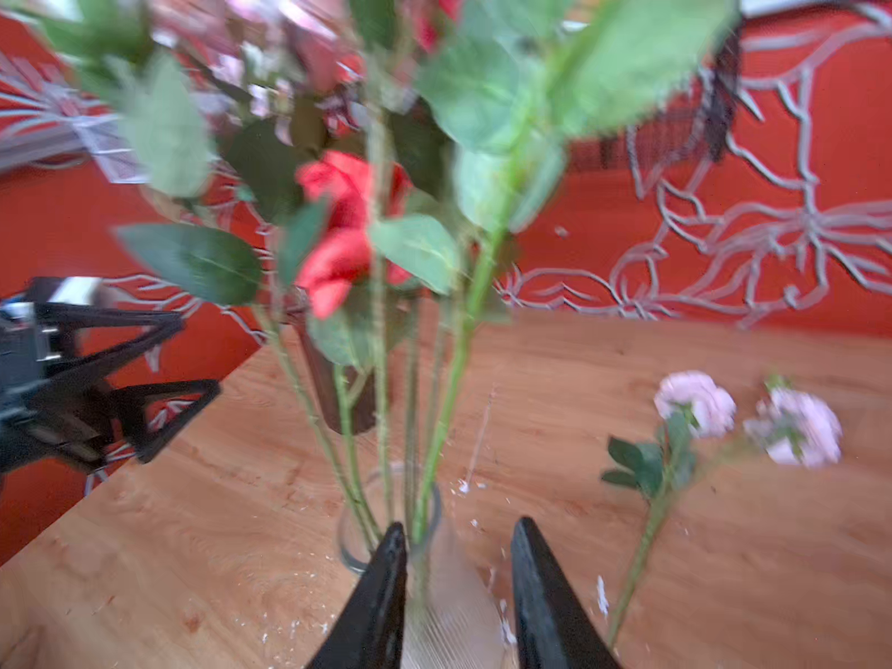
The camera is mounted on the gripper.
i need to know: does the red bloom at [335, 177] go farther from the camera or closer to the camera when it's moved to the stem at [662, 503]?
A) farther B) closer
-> A) farther
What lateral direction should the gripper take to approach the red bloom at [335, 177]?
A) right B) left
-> B) left
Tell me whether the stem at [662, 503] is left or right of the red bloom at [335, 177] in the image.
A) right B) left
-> A) right
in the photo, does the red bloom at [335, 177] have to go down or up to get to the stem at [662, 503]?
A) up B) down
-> B) down
